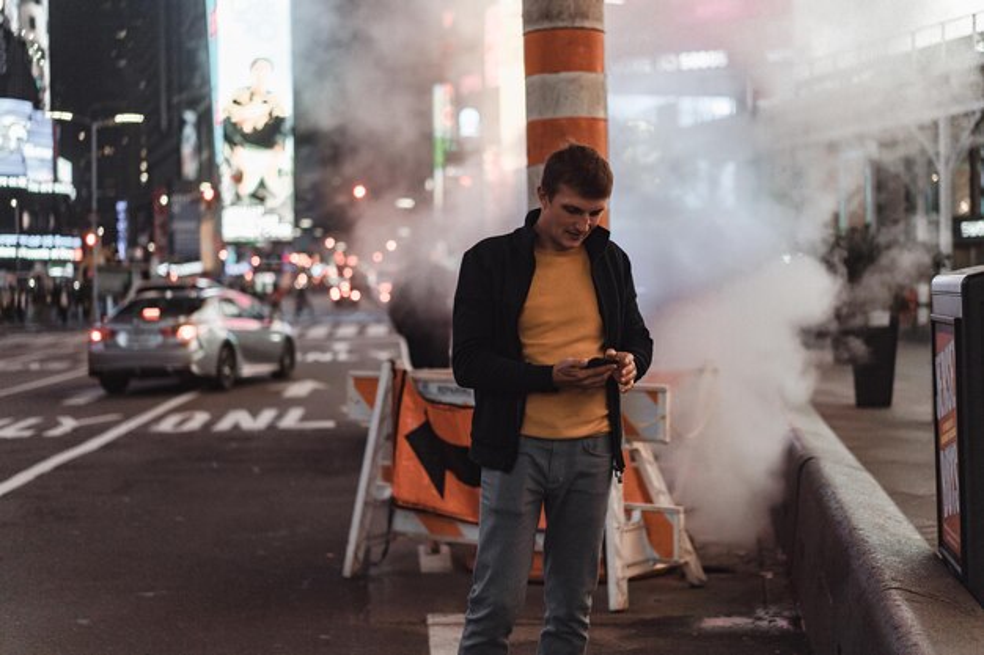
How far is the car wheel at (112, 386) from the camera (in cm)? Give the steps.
Endpoints: (98, 379), (130, 379)
Physical span ~ 38.8 cm
Span in pixels = 130 - 98 = 32 px
Focal length ~ 1330 px
Distance from the camera = focal length * physical span / span in pixels = 1330 * 38.8 / 32 = 1612.6 cm
